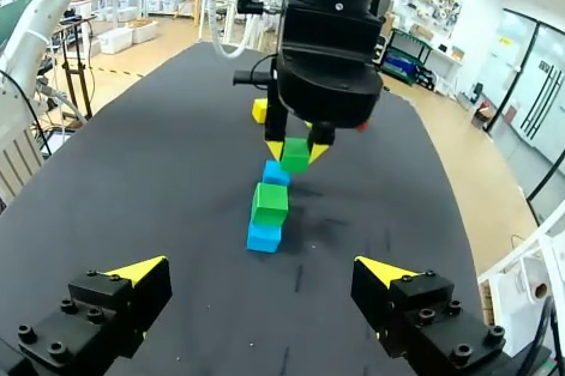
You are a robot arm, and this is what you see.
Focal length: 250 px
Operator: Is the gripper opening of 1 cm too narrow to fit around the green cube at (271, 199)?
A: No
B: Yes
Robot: B: Yes
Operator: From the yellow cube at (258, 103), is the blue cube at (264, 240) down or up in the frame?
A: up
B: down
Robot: B: down
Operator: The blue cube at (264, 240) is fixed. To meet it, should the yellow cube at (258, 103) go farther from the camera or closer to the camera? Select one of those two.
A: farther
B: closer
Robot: B: closer
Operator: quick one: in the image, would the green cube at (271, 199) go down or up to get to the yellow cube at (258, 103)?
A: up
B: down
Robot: A: up
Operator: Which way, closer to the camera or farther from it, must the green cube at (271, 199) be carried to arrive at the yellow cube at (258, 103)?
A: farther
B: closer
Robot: A: farther
